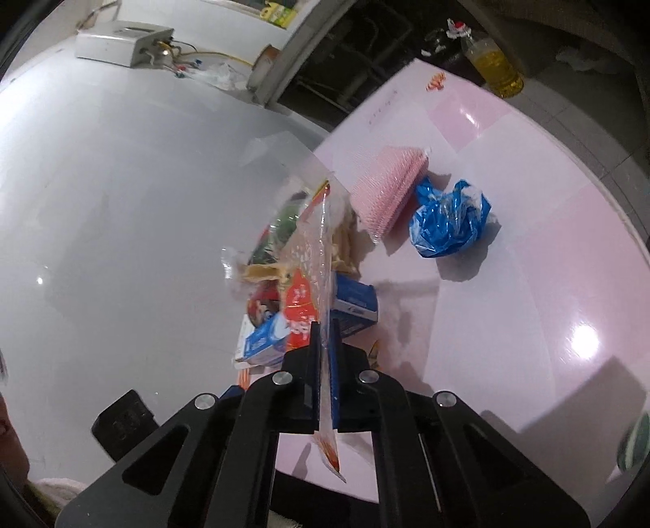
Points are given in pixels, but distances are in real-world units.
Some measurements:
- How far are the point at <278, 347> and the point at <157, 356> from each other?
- 14.1 inches
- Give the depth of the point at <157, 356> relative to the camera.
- 16.5 inches
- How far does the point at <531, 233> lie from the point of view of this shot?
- 4.2 inches
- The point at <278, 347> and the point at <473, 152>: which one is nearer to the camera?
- the point at <473, 152>
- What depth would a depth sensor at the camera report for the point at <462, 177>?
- 6.7 inches
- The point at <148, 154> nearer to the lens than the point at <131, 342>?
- no
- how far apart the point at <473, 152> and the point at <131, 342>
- 24.8 inches
